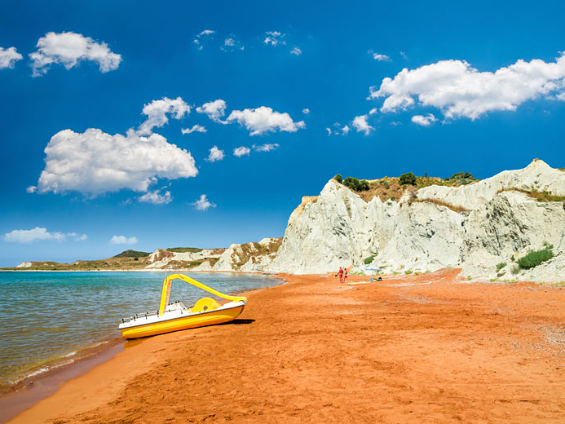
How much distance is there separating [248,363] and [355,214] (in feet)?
183

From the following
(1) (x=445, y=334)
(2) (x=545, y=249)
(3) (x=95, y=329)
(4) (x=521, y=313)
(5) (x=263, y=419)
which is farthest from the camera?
(2) (x=545, y=249)

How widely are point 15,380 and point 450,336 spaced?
38.5ft

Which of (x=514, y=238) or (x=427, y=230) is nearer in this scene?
(x=514, y=238)

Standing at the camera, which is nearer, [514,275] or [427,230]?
[514,275]

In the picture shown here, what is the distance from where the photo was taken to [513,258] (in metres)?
24.1

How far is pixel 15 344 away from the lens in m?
11.9

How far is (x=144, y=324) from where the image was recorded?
40.8 ft

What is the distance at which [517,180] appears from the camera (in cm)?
3698

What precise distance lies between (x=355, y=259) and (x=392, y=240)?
12528 mm

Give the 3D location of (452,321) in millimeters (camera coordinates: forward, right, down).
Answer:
(10945, 5948, 3847)

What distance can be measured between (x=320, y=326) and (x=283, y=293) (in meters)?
14.9

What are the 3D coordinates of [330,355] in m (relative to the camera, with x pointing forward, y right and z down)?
(8.03, 1.23, 3.63)

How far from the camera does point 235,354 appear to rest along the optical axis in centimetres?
894

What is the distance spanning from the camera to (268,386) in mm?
6316

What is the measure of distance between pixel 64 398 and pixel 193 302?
53.7ft

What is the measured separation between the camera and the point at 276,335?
10862 mm

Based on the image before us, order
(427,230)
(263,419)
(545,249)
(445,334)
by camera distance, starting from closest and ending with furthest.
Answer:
(263,419), (445,334), (545,249), (427,230)

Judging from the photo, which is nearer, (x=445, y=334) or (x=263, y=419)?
(x=263, y=419)

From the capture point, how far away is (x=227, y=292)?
32950 millimetres

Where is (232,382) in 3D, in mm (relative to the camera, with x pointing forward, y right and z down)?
(6721, -1027, 3579)

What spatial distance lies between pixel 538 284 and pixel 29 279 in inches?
3574

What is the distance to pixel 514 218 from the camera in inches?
1009
